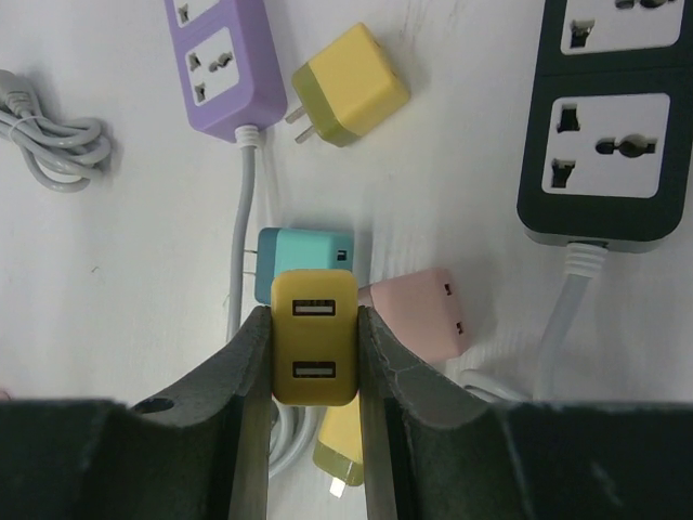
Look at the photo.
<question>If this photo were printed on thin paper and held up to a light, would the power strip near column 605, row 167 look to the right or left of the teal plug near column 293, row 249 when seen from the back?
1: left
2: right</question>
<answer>1: left</answer>
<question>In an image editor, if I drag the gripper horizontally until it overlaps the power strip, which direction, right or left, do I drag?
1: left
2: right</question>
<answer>2: right</answer>
